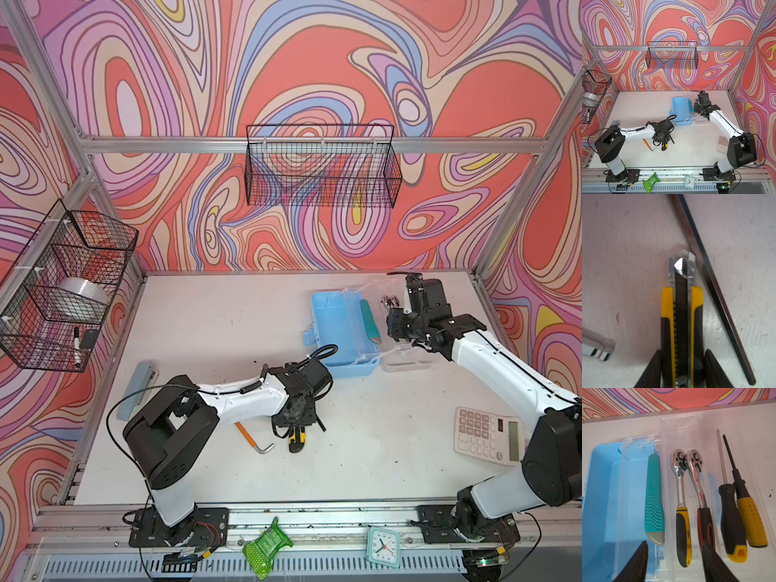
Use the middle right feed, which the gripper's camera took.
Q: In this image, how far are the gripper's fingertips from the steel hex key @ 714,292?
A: 5.8 centimetres
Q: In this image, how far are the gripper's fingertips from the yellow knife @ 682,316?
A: 3.8 centimetres
